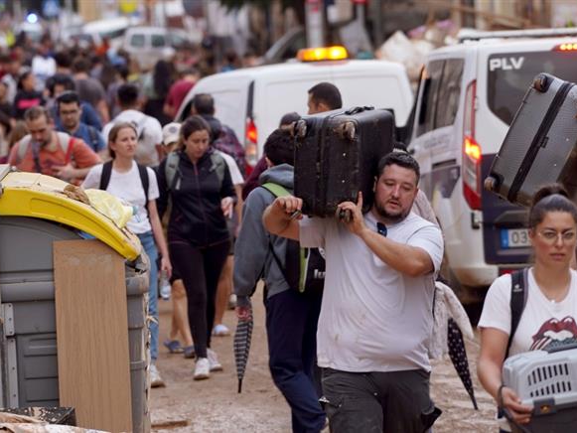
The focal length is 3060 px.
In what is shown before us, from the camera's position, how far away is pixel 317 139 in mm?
11203

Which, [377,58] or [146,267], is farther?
[377,58]

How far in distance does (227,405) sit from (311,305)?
10.0 ft

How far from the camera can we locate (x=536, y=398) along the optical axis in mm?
8955

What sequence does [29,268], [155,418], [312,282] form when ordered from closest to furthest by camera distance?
1. [29,268]
2. [312,282]
3. [155,418]

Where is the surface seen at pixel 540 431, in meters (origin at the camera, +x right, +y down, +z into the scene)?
(0.75, 0.64, 9.06)

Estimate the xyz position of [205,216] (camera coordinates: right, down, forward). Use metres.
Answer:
(-0.52, 0.00, 18.95)

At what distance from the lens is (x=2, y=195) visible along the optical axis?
11966mm

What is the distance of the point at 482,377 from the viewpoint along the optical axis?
9.57 metres

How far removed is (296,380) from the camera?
47.1 ft

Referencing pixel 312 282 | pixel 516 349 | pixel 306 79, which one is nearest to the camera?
pixel 516 349

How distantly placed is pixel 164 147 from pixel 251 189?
6.96 meters

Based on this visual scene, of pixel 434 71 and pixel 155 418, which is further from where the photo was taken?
pixel 434 71

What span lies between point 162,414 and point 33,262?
207 inches

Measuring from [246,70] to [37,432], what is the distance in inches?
709

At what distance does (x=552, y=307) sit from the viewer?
9596mm

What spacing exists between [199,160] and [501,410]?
32.3ft

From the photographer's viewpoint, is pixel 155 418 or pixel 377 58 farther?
pixel 377 58

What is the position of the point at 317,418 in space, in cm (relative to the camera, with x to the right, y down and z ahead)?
(13, 95, 1434)

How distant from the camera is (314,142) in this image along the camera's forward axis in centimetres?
1123

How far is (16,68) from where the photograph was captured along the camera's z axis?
52.6m

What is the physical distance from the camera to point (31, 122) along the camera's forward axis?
2167 cm

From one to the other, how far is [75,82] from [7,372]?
21.0m
